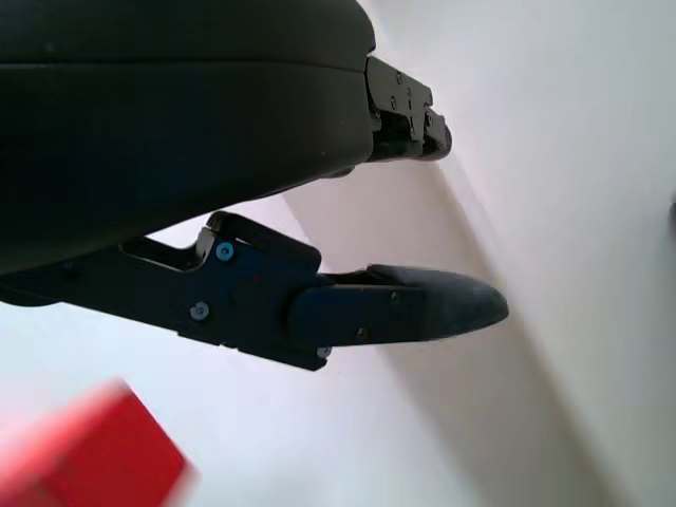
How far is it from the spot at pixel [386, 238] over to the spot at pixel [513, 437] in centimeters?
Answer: 24.0
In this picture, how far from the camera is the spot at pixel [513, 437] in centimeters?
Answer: 41.5
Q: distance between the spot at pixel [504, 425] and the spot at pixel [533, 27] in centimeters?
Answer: 36.1
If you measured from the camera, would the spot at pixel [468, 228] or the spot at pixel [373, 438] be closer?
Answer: spot at pixel [373, 438]
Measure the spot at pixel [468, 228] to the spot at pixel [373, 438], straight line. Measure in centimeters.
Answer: 21.3
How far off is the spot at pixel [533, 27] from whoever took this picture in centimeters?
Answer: 32.4
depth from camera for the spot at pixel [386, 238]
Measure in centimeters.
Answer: 41.1
